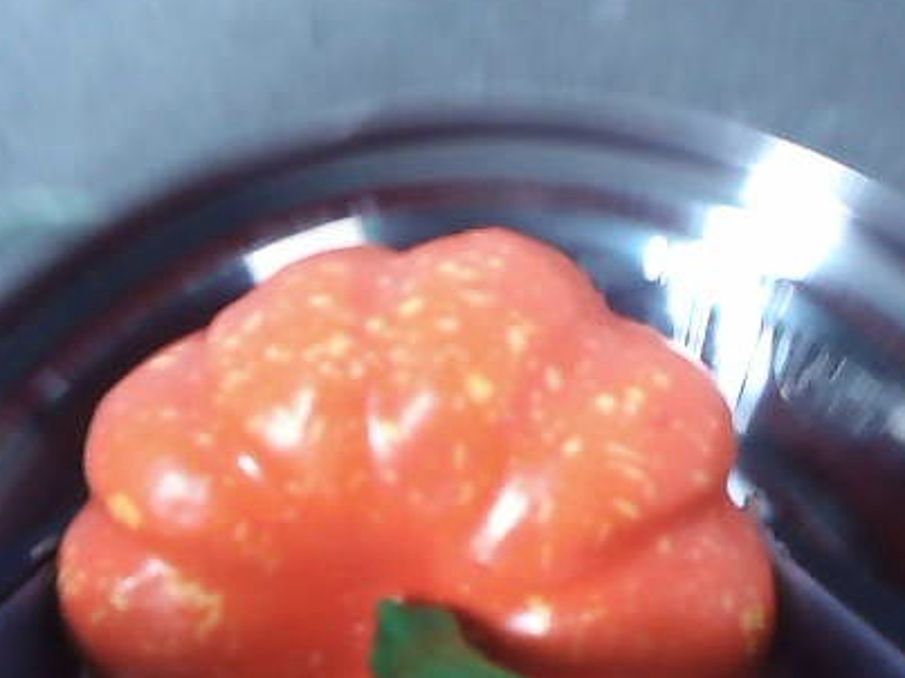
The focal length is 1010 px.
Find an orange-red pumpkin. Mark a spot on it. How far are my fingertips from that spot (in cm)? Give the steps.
Where the fingertips would meet: at (414, 535), depth ~ 13.4 cm
Orange-red pumpkin: at (421, 504), depth ~ 9.9 cm
Ahead = object depth - fingertip depth = 9.9 - 13.4 = -3.5 cm
Right of the fingertips ~ 0.1 cm
Down from the fingertips ~ -1.0 cm
Total distance = sqrt(ahead**2 + right**2 + down**2) = sqrt((-3.5)**2 + 0.1**2 + (-1.0)**2) = 3.6 cm
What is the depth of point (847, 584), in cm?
11.0
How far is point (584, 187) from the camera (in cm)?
20.8
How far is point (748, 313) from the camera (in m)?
0.201
